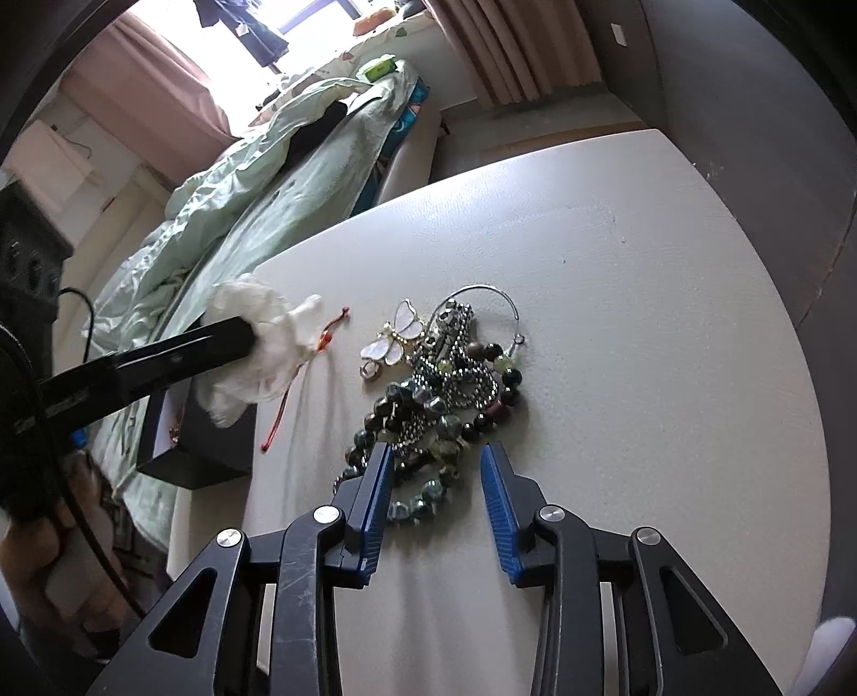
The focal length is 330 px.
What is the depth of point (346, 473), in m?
0.146
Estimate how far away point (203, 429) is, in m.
0.166
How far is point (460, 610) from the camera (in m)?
0.098
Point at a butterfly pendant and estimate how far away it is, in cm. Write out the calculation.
Pixel: (388, 349)
Edges: (363, 378), (416, 313)
Size in pixels = sqrt((416 - 363)**2 + (378 - 313)**2) = 84 px
Real size ~ 4.5 cm
Distance from the camera = focal length * real size / size in pixels = 330 * 4.5 / 84 = 17.7 cm
